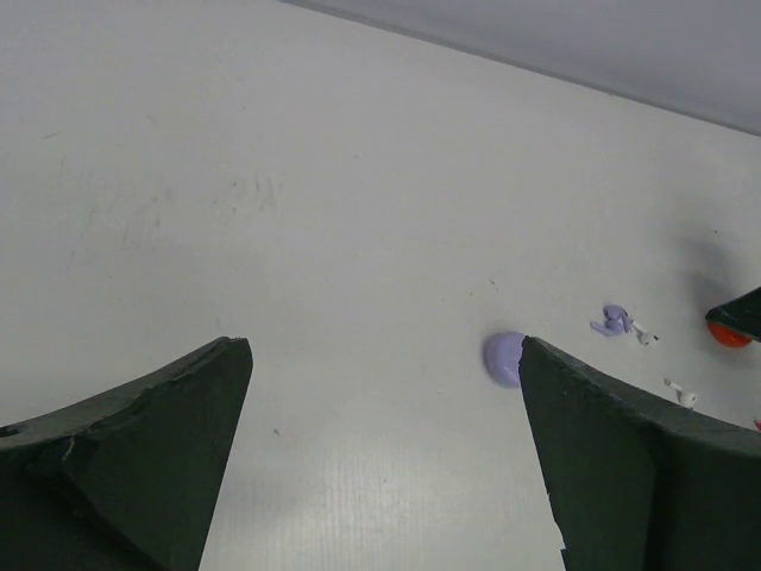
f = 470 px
**Along the approach axis only, how far from the fingertips to the white earbud located at <646, 338>?**
~0.187 meters

**In this wrist-cam shot, is the white earbud located at <646, 338> on the left or the right side of the fingers?**
right

